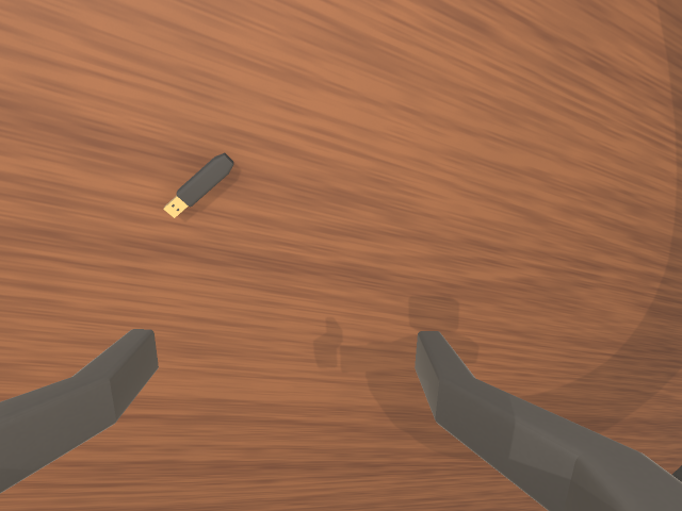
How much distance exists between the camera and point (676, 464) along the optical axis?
0.611m

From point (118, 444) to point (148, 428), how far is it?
0.028 metres

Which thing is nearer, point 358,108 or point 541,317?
point 358,108

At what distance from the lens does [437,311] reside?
32.6cm

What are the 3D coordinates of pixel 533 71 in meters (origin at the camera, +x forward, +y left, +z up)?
(0.246, -0.124, 0.119)

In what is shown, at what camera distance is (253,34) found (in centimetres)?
20.0

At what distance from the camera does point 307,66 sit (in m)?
0.213

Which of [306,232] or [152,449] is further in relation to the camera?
[152,449]

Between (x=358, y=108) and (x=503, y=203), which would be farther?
(x=503, y=203)

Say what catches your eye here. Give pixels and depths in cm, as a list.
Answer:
- plug [199, 184]: 22.0 cm

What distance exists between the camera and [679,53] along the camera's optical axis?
0.868ft

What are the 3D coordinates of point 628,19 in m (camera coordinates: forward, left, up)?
(0.244, -0.184, 0.151)

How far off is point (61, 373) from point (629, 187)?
45.6cm

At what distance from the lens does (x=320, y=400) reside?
0.344m

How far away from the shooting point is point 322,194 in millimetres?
251

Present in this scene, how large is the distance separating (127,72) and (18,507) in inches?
14.39

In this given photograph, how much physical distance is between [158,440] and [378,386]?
195 millimetres

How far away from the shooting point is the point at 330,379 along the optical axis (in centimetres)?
33.4
